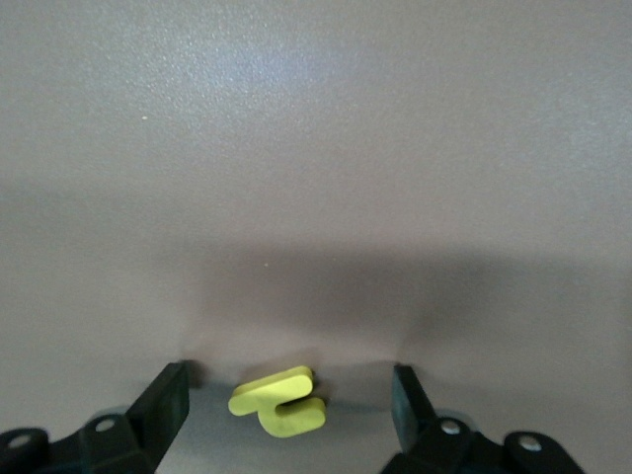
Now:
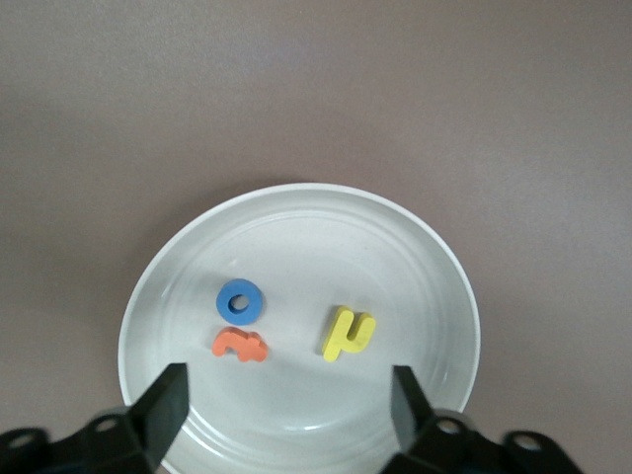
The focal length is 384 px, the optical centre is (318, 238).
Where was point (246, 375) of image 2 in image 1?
out of view
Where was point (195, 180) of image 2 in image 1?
out of view
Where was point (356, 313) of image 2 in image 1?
out of view
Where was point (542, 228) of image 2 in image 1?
out of view
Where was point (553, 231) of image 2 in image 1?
out of view
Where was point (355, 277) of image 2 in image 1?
out of view
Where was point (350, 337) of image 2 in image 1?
out of view
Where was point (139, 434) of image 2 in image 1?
on the gripper
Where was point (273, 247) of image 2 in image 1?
out of view
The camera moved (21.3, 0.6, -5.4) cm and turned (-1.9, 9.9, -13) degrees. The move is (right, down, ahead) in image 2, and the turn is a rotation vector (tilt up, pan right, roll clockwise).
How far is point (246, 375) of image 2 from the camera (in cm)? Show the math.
Same point in image 1: out of view, so can't triangulate
Estimated depth ~ 23.0 cm
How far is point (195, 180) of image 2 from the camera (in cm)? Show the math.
Same point in image 1: out of view, so can't triangulate
Estimated depth ~ 21.0 cm
